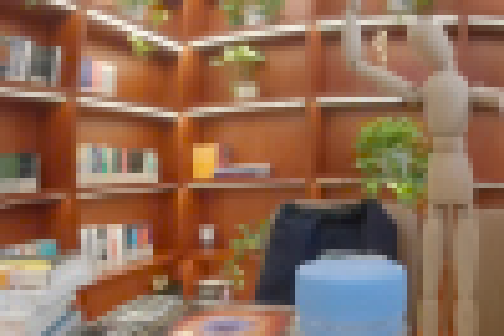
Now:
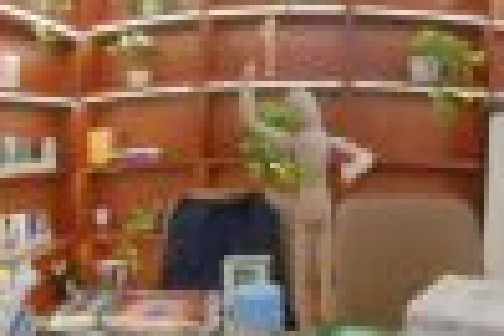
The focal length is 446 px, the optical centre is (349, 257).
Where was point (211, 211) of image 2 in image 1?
[318, 221]
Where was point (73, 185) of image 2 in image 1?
[177, 200]
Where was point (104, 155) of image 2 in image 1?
[210, 170]
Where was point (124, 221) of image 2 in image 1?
[230, 239]
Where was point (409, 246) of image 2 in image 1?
out of view
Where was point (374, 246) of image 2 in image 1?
out of view
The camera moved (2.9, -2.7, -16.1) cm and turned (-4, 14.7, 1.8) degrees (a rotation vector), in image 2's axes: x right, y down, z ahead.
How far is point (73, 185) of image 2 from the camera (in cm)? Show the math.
In image 1: (177, 200)
Lens distortion: too large to triangulate
Depth ≈ 242.8 cm
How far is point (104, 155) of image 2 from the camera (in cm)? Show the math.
In image 1: (210, 170)
Lens distortion: too large to triangulate
Depth ≈ 232.8 cm
